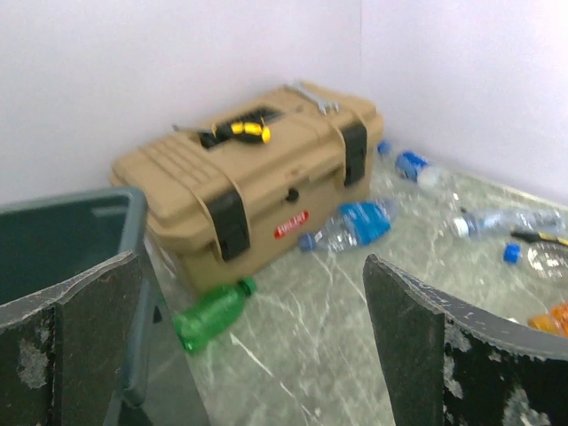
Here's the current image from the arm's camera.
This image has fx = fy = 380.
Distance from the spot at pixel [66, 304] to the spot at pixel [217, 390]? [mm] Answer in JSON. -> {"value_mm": 484}
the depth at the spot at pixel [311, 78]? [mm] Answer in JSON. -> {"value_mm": 867}
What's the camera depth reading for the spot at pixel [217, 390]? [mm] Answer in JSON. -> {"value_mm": 519}
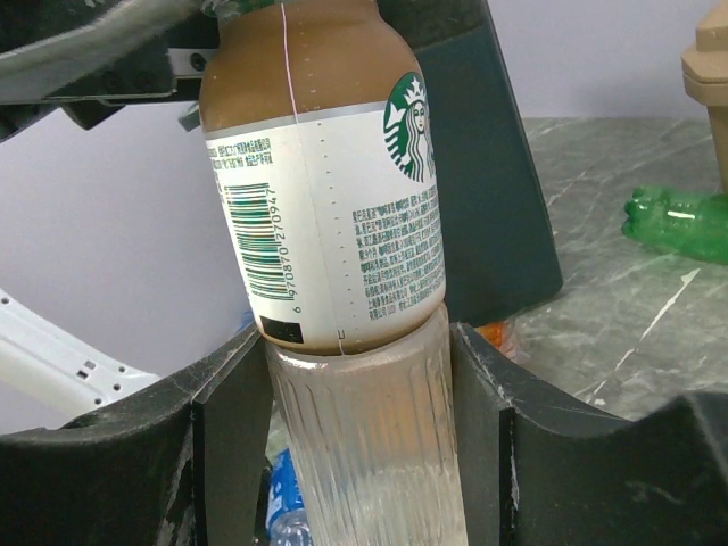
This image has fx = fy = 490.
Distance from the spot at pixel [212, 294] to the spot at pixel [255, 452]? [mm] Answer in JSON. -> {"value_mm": 692}
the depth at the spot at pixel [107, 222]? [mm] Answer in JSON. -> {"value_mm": 680}
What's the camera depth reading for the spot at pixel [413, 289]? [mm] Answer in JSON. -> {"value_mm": 114}
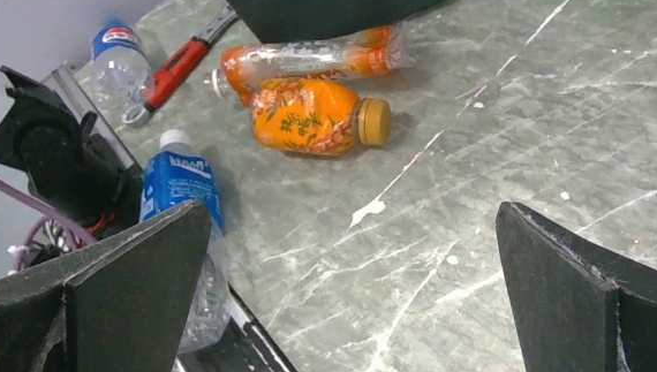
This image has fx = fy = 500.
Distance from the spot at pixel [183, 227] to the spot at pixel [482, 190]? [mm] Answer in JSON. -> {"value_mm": 291}
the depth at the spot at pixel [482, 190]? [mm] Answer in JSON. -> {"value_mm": 381}
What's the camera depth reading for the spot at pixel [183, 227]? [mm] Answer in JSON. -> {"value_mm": 136}
